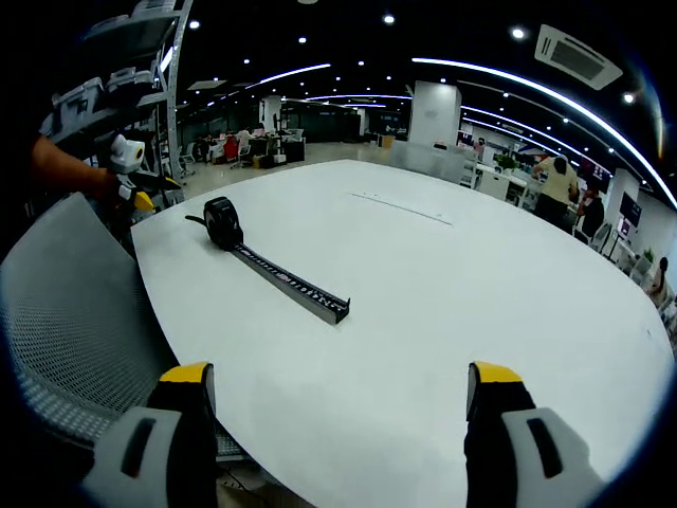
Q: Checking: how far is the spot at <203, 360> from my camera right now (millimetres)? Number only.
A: 187
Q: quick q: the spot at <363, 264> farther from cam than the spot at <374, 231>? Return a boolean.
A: False
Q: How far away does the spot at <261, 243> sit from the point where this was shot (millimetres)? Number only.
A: 386
